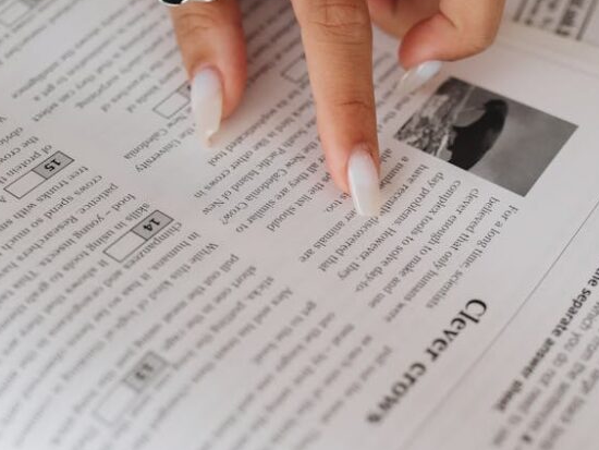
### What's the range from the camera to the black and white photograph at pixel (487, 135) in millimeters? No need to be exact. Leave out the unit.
372

